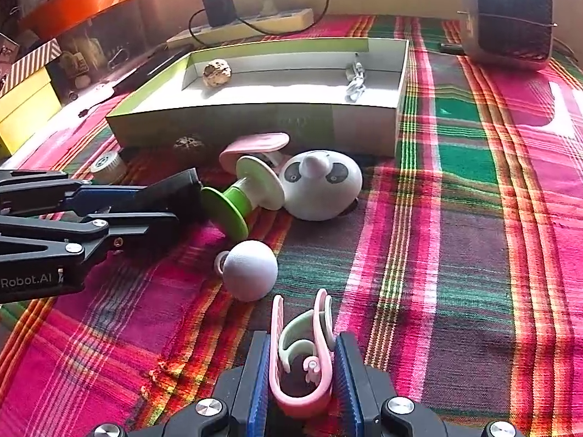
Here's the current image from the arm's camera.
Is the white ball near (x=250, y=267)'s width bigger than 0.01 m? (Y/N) Y
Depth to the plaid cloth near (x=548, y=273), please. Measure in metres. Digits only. 0.132
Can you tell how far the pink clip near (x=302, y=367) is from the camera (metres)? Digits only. 0.114
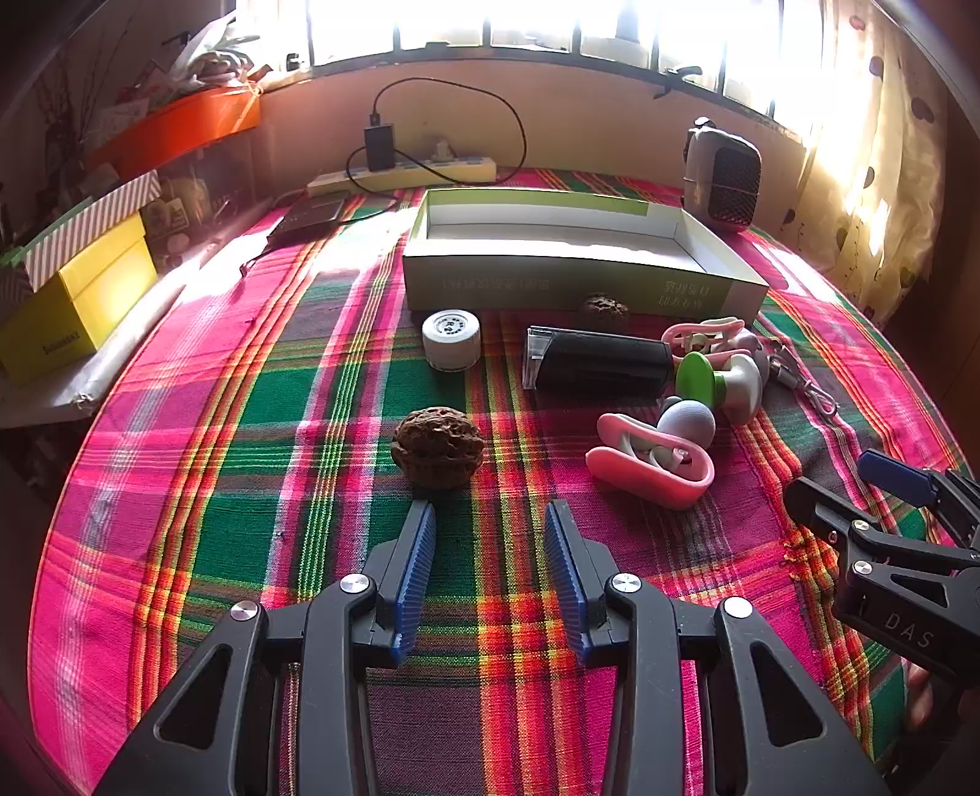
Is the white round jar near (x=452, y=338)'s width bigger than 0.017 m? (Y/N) Y
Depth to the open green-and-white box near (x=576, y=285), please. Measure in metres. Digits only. 0.202
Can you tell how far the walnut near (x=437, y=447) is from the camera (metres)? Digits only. 0.121
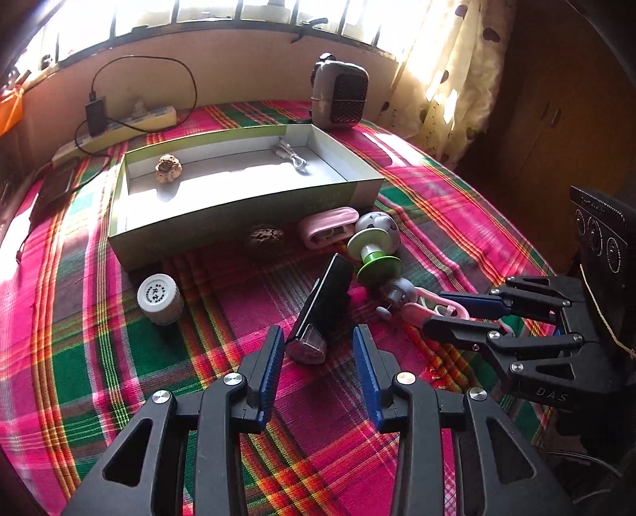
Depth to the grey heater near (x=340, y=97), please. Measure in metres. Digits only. 0.338
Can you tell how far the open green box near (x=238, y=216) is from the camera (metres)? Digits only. 0.167
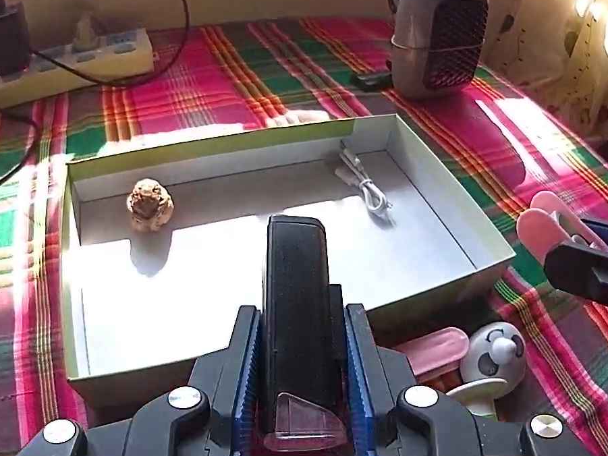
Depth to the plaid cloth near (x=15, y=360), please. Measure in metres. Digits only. 0.174
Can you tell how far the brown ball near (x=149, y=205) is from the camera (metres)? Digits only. 0.231
